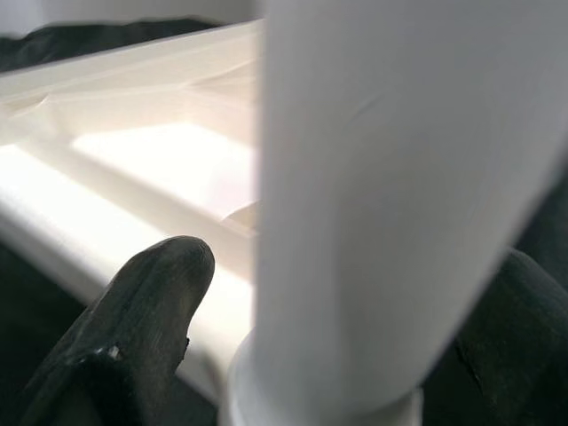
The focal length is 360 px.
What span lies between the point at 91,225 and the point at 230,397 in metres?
0.107

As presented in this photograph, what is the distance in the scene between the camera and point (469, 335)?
2.97 inches

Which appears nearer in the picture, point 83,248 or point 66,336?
point 66,336

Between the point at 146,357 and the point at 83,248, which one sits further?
the point at 83,248

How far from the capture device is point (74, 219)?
6.19 inches

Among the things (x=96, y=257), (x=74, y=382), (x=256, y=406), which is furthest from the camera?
(x=96, y=257)

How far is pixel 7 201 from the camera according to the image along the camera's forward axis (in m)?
0.167

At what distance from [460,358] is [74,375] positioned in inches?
3.07

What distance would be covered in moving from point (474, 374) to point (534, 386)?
0.013m

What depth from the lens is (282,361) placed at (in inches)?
2.64

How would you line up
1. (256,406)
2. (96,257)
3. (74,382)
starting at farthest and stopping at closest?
(96,257) → (256,406) → (74,382)

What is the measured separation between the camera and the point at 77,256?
0.467 ft

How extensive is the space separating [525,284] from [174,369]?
0.071 m

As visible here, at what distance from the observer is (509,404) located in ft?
0.218

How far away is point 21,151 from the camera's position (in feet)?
0.648

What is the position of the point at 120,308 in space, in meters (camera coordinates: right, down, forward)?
(-0.028, 0.018, 0.062)

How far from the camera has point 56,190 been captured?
0.173 m

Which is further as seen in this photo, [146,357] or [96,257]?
[96,257]

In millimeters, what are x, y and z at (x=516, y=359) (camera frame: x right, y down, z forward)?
(43, 28, 66)

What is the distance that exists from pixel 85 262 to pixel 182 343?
0.277ft

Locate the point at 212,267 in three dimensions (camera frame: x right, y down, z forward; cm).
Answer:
(-2.0, 1.6, 9.9)

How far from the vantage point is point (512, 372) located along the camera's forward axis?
0.066m

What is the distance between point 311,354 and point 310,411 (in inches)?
0.60
